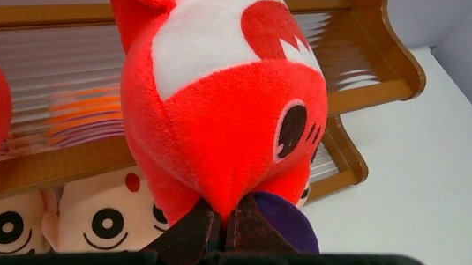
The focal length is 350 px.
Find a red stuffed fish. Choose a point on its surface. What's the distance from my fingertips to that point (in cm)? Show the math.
Where the fingertips would meet: at (229, 188), depth: about 14.9 cm
Red stuffed fish: at (224, 95), depth: about 10.6 cm
Forward = object depth - fingertip depth = 10.6 - 14.9 = -4.3 cm
Right of the fingertips: about 0.0 cm
Down from the fingertips: about -3.3 cm
Straight-line distance = sqrt(forward^2 + right^2 + down^2) = sqrt((-4.3)^2 + 0.0^2 + (-3.3)^2) = 5.4 cm
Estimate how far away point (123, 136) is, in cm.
22.2
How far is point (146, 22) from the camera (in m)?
0.124
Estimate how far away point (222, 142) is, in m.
0.106
